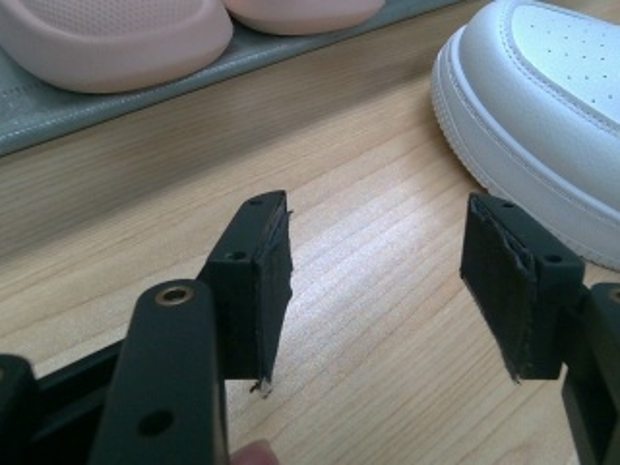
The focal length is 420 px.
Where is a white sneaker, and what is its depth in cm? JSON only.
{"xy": [599, 113], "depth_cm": 16.2}
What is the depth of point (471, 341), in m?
0.16
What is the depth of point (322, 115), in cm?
20.5
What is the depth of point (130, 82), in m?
0.16
